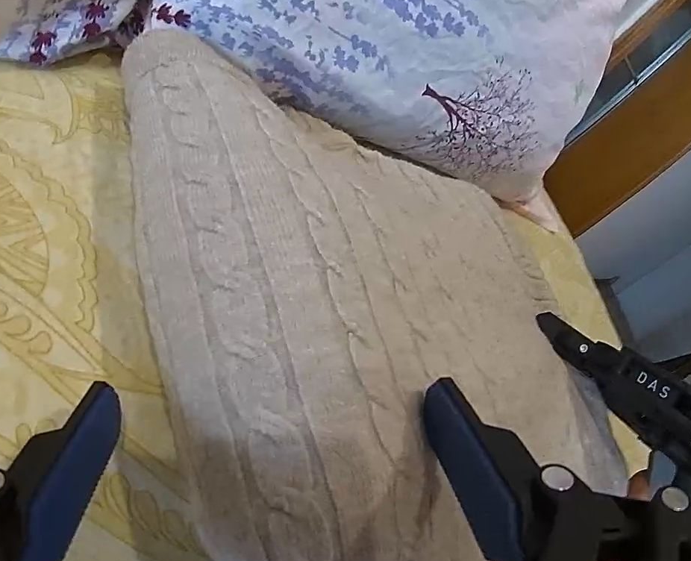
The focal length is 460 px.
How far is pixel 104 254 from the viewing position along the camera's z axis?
0.459ft

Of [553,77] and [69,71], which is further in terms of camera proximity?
[553,77]

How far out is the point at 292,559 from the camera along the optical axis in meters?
0.091

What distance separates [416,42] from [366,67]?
33 mm

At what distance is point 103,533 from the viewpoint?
0.324 feet

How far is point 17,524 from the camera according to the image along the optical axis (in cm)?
5.5

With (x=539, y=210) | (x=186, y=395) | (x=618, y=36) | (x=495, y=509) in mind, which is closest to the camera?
(x=495, y=509)

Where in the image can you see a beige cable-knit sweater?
[314,350]

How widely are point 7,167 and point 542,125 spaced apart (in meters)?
0.349

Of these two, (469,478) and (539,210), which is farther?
(539,210)

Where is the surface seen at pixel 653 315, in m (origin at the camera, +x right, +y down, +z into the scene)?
(3.240, 0.370, 3.990)

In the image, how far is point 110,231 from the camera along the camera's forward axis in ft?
0.477

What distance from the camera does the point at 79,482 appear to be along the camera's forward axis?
0.077m

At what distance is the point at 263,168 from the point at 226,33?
8.9 centimetres

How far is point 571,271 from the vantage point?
0.494 meters

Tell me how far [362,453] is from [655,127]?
1.710 meters

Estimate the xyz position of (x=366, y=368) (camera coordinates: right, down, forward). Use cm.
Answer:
(0.6, 2.4, 12.6)

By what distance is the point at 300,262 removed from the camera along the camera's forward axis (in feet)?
0.436
